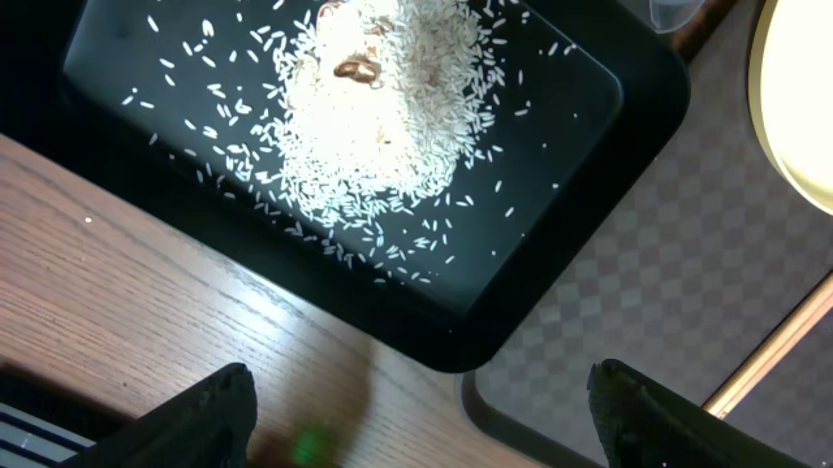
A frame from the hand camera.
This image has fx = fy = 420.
In the gripper's own frame, what's the up/down move from the current aim to the black tray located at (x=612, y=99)?
=> up: 39 mm
The black tray is on the left or the right of the end effector?
=> right
Along the approach axis, how far is the black tray ahead of the jaws?
=> 158 mm
